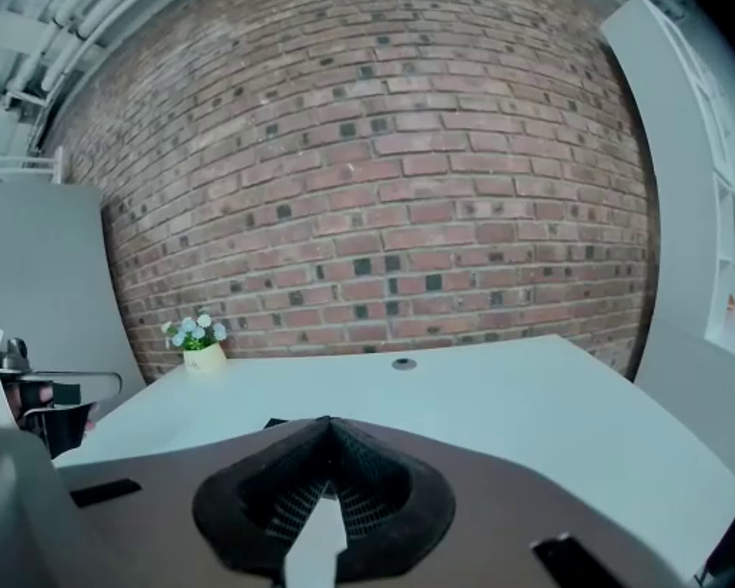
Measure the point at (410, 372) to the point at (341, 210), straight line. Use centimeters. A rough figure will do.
42 cm

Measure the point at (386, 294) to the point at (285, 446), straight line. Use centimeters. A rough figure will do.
50 cm

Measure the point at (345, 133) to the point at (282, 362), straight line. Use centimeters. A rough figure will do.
63 cm

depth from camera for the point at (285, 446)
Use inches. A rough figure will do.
3 in

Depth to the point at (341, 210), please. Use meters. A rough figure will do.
0.52 m

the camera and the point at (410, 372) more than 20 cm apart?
yes

